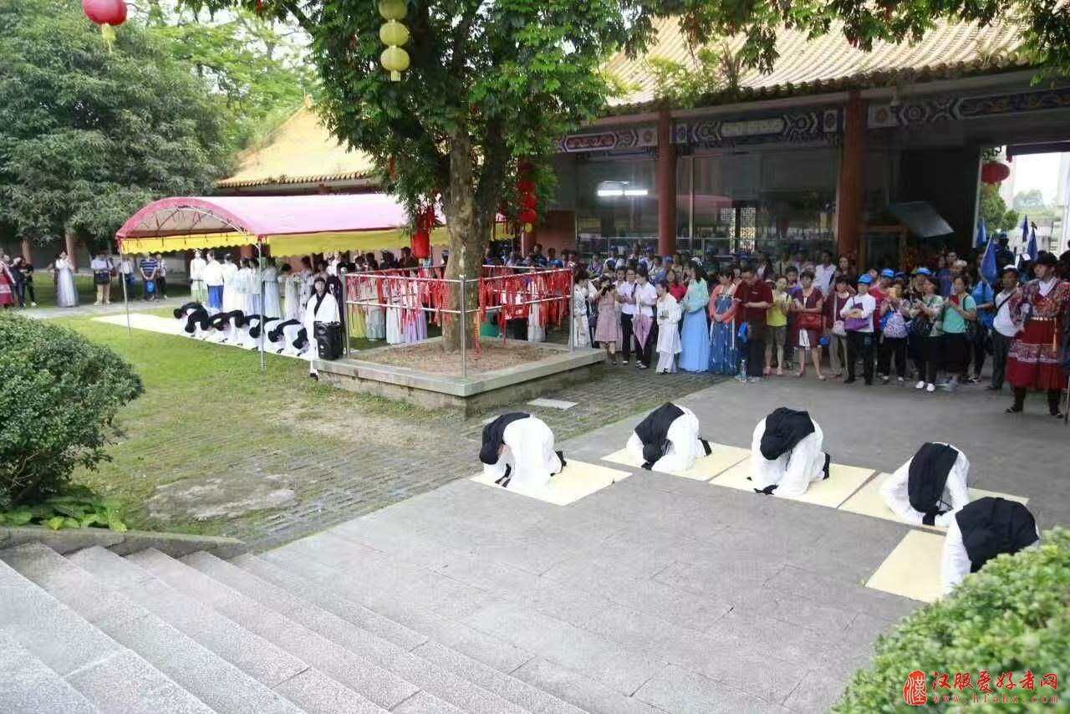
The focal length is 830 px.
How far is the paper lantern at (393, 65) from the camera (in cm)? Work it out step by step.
Edges: (395, 45), (395, 81)
Actual span ≈ 33.1 cm
Span in the image = 81 - 45 = 36 px
Distance from the camera = focal length × actual span / span in the image = 830 × 33.1 / 36 = 763.1 cm
